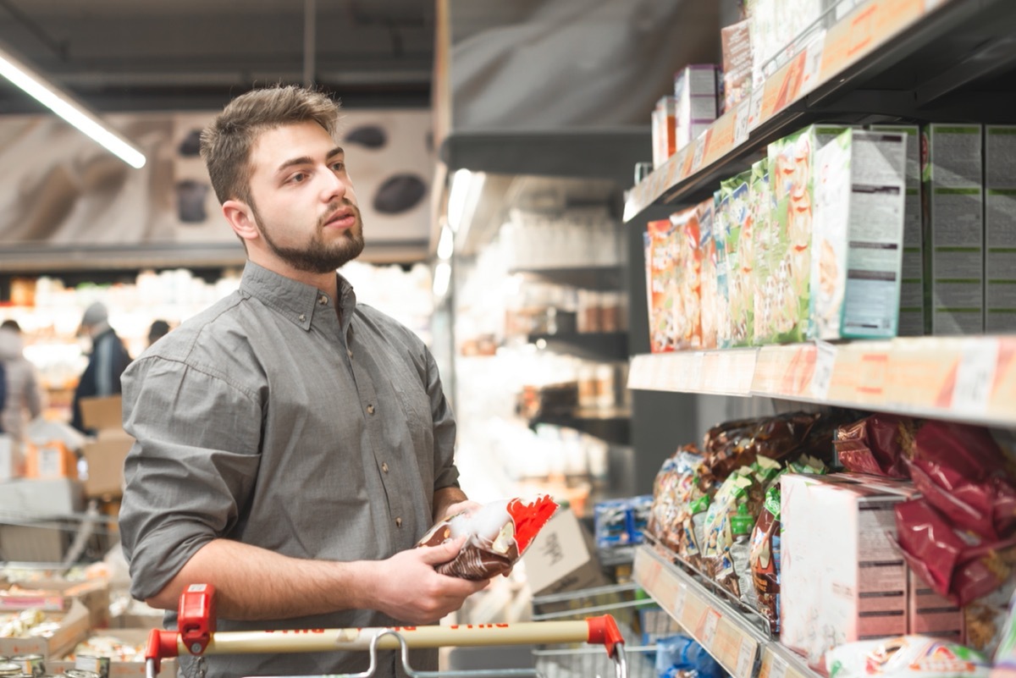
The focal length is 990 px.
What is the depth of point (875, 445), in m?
1.370
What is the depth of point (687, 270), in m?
1.974
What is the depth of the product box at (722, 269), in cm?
173.0
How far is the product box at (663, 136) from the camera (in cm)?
217.4
